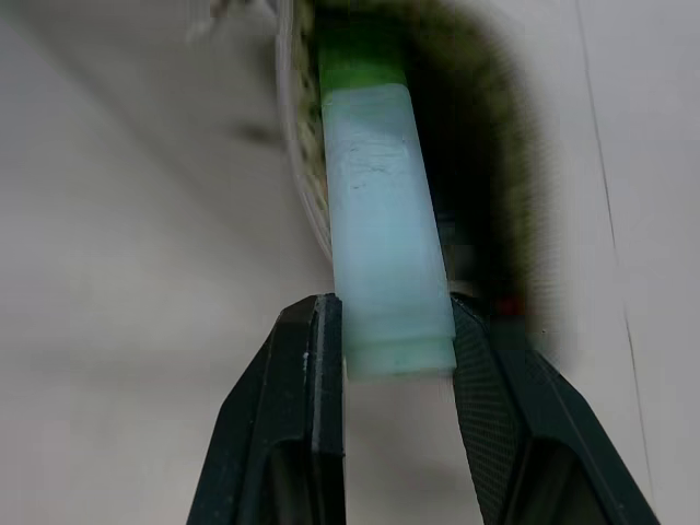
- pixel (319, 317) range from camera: 80 mm.
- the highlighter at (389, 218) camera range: 96 mm.
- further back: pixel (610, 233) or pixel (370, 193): Pixel (610, 233).
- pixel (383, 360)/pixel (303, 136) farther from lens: Pixel (303, 136).
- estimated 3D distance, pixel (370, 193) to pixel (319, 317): 34 mm.
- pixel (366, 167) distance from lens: 102 mm.
